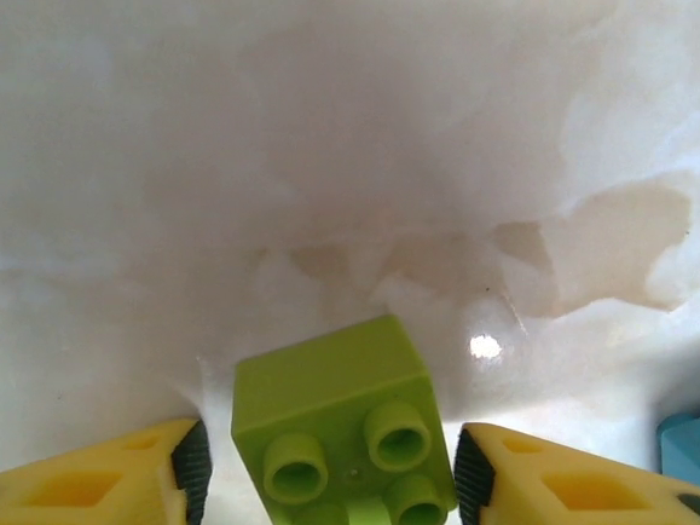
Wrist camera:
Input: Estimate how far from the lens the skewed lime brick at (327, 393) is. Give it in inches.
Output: About 2.9 inches.
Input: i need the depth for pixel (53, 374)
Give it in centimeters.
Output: 8.1 centimeters or so.
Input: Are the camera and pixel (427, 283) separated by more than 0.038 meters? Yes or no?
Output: Yes
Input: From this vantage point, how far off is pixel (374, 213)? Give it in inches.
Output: Looks like 3.2 inches.
